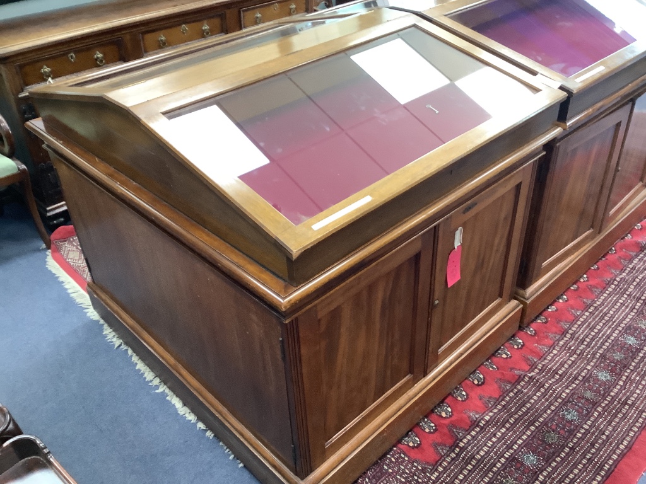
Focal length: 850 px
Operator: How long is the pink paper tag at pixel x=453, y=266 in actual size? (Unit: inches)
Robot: 4.6 inches
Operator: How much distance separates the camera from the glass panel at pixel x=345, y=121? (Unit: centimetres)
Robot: 216.9 centimetres
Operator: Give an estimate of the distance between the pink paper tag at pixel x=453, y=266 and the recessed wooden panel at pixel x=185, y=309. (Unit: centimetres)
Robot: 75.3 centimetres
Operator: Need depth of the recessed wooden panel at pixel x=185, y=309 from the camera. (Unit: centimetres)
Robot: 235.6 centimetres
